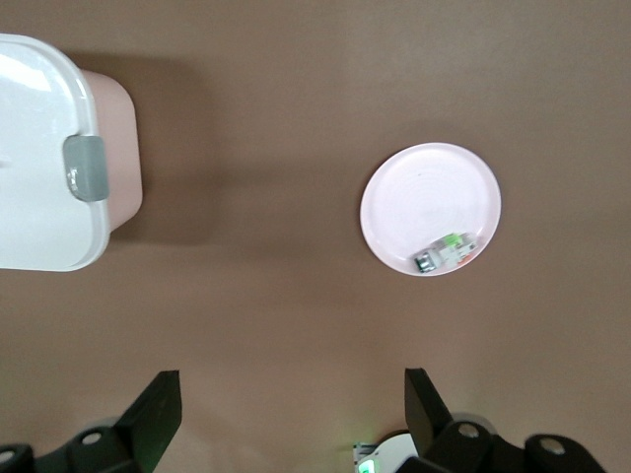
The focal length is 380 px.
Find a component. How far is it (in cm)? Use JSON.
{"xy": [445, 252], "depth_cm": 51.0}
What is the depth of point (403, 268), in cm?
54.4
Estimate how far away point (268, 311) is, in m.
0.596
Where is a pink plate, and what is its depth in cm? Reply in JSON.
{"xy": [430, 188], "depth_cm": 51.5}
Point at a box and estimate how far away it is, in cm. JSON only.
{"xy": [40, 149], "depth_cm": 38.0}
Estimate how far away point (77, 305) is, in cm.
61.6
